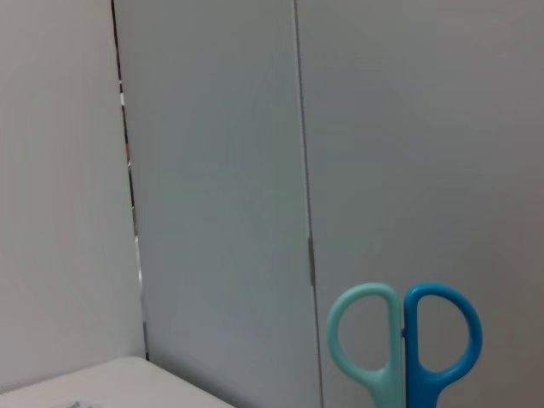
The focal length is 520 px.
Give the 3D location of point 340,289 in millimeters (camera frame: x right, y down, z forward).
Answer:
(63, 78, 478)

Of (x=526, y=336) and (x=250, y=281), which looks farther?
(x=250, y=281)

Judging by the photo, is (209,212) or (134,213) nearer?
(209,212)

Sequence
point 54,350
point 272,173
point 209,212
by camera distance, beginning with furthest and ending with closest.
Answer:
point 54,350 > point 209,212 > point 272,173

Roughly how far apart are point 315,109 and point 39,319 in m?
0.506

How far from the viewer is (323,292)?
0.497 m

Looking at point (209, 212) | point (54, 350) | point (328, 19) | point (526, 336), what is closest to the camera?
point (526, 336)

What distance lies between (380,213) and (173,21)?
0.393 meters

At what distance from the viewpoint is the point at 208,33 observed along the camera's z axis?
0.605 meters

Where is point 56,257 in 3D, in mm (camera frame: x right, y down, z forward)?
(-304, 75, 741)

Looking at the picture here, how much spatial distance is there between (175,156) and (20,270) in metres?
0.262

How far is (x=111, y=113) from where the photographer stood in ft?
2.572

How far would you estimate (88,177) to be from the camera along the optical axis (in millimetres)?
766

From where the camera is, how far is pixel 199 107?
0.636 metres

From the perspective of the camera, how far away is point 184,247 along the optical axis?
69.8 centimetres

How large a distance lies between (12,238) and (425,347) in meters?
0.554

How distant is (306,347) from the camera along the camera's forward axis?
1.718ft

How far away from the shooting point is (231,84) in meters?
0.578

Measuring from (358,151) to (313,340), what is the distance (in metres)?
0.196

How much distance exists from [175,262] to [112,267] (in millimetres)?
129

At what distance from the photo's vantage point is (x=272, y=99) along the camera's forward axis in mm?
526

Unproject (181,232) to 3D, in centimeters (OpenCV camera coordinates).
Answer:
(-12.2, 3.8, 70.2)

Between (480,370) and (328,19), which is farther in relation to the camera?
(328,19)
